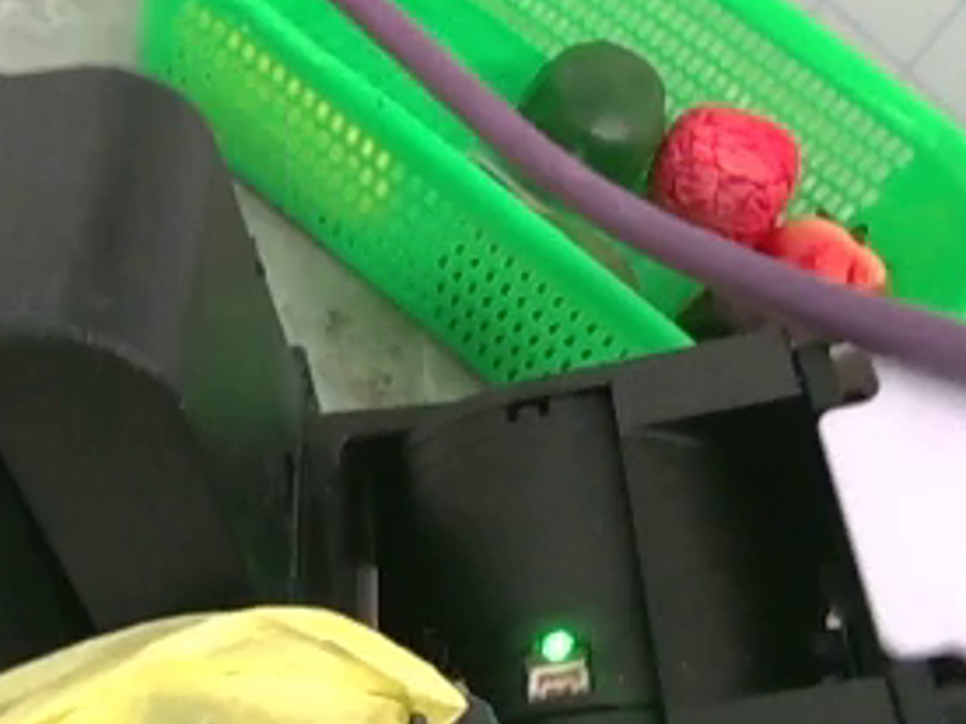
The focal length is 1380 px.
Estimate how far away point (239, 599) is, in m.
0.123
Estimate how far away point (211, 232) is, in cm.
12.2
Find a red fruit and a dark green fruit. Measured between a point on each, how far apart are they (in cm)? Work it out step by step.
Red fruit: pixel (726, 173), depth ≈ 59.7 cm
Dark green fruit: pixel (593, 103), depth ≈ 59.6 cm
Difference in the image plane ≈ 6.5 cm
Depth difference = 59.7 - 59.6 = 0.1 cm
Total distance = √(difference in the image plane² + depth difference²) = √(6.5² + 0.1²) = 6.5 cm
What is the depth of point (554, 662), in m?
0.159
